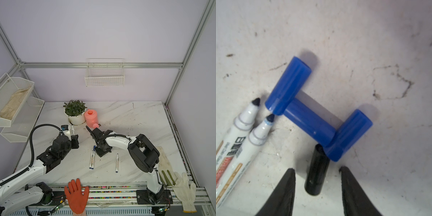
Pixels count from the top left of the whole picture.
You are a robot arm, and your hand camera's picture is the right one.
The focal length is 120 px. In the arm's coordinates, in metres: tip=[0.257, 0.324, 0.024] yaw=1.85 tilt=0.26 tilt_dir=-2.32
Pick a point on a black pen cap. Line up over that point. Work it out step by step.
Black pen cap: at (316, 178)
Spot straight below the gripper: (315, 173)
Offset right in the image ≈ 0.002 m
Offset up in the image ≈ 0.003 m
Image right, in the arm's axes = (cos(yaw), sin(yaw)) = (cos(1.85), sin(1.85)) = (-0.276, 0.961)
Image up, in the arm's axes = (-sin(yaw), cos(yaw)) = (-0.961, -0.276)
Move = offset right × image right + offset up × image up = 0.002 × (-0.276, 0.961) + 0.003 × (-0.961, -0.276) = (-0.003, 0.001) m
Goal = tip + move = (0.257, 0.324) + (-0.003, 0.001) = (0.254, 0.325) m
Distance to move = √((-0.003)² + 0.001²) = 0.003 m
Lined up to begin with (within 0.02 m)? 0.003 < 0.02, so yes
